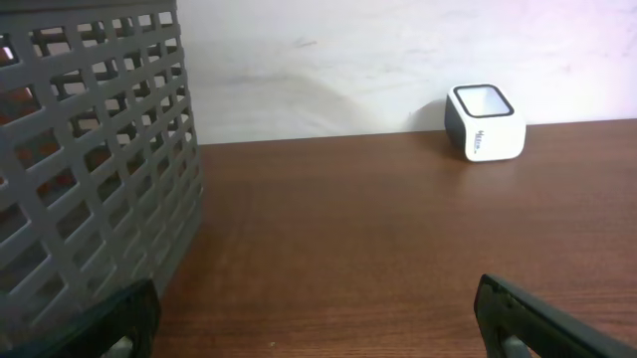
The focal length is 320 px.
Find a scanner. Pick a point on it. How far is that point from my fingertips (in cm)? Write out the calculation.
Where the fingertips would meet: at (316, 293), depth ≈ 9.5 cm
Scanner: at (485, 122), depth ≈ 47.6 cm
Ahead = object depth − fingertip depth = 47.6 − 9.5 = 38.1 cm
Right of the fingertips ≈ 24.7 cm
Down from the fingertips ≈ -11.8 cm
Straight-line distance = √(ahead² + right² + down²) = √(38.1² + 24.7² + (-11.8)²) = 46.9 cm
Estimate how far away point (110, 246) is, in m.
0.218
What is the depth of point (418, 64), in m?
0.566
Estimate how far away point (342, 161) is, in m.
0.539
